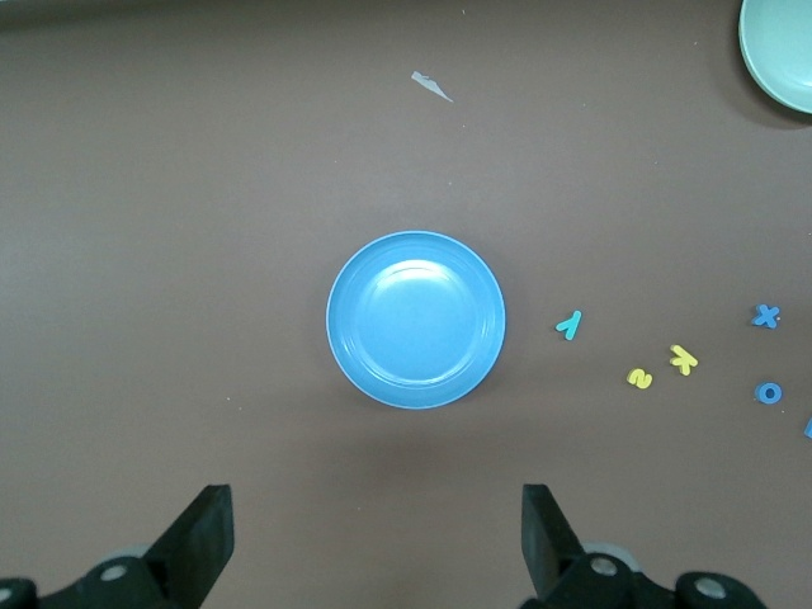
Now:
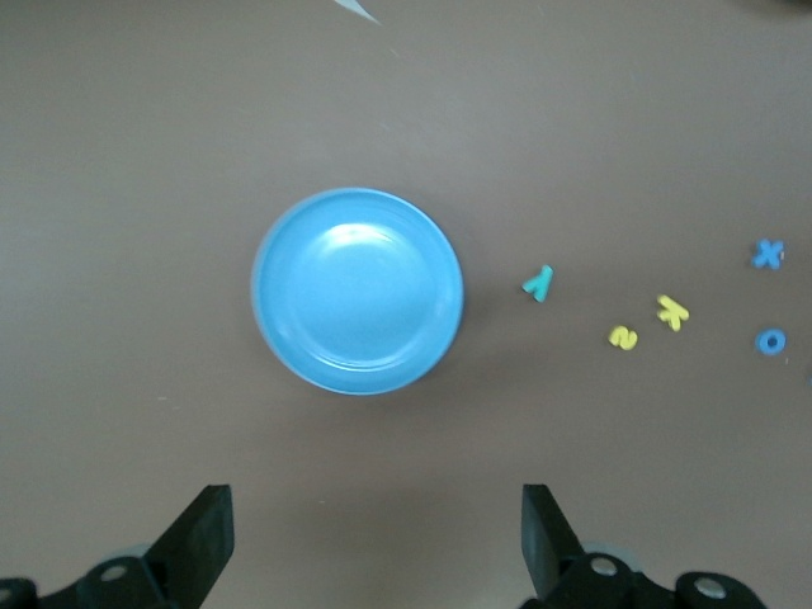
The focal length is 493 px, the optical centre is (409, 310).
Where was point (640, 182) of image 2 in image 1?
[659, 246]
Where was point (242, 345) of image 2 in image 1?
[307, 357]
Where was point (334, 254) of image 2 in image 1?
[397, 285]
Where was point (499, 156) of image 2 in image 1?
[542, 216]
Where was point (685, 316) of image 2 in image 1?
[695, 364]
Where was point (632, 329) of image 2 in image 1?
[648, 371]
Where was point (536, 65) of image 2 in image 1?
[577, 146]
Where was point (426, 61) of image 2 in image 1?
[489, 135]
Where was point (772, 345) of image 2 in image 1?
[769, 396]
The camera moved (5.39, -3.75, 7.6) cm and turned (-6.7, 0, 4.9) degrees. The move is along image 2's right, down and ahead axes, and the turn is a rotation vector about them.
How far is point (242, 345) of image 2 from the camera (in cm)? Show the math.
Same point in image 1: (307, 357)
Lens distortion: small
Without the rotation = (307, 357) rotated by (6.7, 0, -4.9) degrees = (309, 308)
Parallax in x = 309 − 242 = 67 px
Pixels from centre = 309 − 409 = -100 px
Depth = (focal length × move right − pixels from centre × move ahead) ÷ parallax = (493 × 5.39 − (-100) × 7.6) ÷ 67 = (2657.27 − (-760)) ÷ 67 = 3417.27 ÷ 67 = 51.0 cm
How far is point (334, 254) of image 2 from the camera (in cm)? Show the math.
Same point in image 1: (397, 285)
Lens distortion: small
Without the rotation = (397, 285) rotated by (6.7, 0, -4.9) degrees = (392, 228)
Parallax in x = 392 − 334 = 58 px
Pixels from centre = 392 − 409 = -17 px
Depth = (focal length × move right − pixels from centre × move ahead) ÷ parallax = (493 × 5.39 − (-17) × 7.6) ÷ 58 = (2657.27 − (-129.2)) ÷ 58 = 2786.47 ÷ 58 = 48.0 cm
